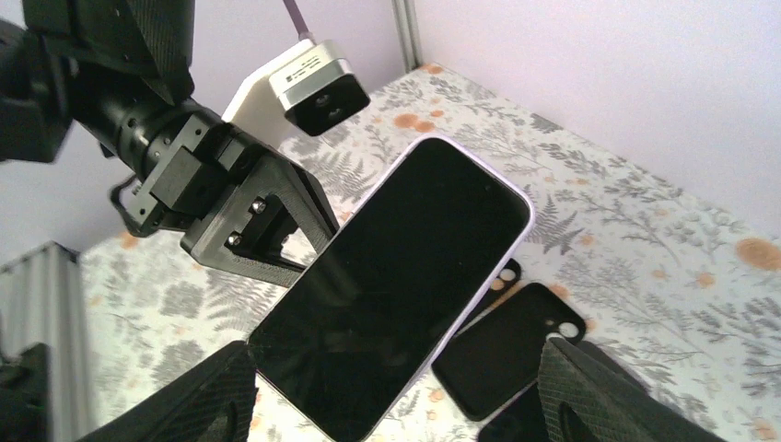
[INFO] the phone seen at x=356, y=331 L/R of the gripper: left
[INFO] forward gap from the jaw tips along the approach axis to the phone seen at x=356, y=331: 7.1 centimetres
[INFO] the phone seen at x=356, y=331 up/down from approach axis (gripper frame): 5.0 centimetres down
